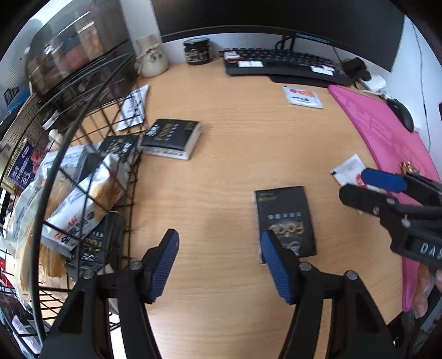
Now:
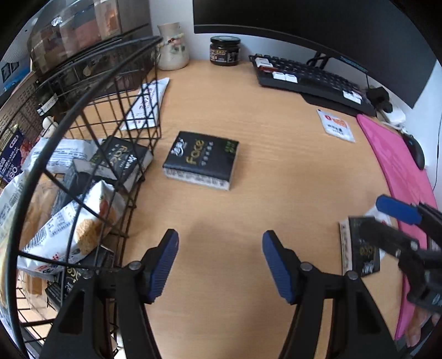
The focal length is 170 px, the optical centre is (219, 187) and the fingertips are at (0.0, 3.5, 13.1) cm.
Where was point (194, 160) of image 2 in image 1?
[161, 137]
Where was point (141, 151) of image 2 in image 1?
[134, 139]
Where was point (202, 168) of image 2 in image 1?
[166, 142]
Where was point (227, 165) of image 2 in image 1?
[184, 139]
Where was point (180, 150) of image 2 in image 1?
[153, 132]
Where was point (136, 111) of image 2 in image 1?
[126, 114]
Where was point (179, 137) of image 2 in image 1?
[156, 123]
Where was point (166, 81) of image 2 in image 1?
[146, 88]
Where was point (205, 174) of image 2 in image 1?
[168, 147]
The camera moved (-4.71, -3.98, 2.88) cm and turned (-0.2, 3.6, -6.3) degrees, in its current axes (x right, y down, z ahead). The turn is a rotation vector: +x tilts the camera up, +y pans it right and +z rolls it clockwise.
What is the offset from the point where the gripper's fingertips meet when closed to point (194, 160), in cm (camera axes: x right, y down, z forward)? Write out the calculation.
Match in image 1: (161, 137)
Lens distortion: too large to triangulate
Estimated depth: about 14.8 cm
Right of the camera = (x - centre x) * depth / focal length = (194 - 219) * 14.8 / 170 = -2.2 cm
Down from the camera = (y - centre y) * depth / focal length = (160 - 187) * 14.8 / 170 = -2.4 cm
From the fingertips = (right, down, depth) - fingertips = (-2.2, -2.4, 14.8) - (0.0, 3.5, 13.1) = (-2.2, -5.9, 1.7) cm
Between the fingers? no
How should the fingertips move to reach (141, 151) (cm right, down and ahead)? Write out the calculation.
Match in image 1: (134, 139)
Lens distortion: too large to triangulate
Estimated depth: about 14.9 cm
Right of the camera: about -7.4 cm
Down from the camera: about -3.5 cm
From the fingertips = (right, down, depth) - fingertips = (-7.4, -3.5, 14.9) - (0.0, 3.5, 13.1) = (-7.4, -7.0, 1.8) cm
Between the fingers? no
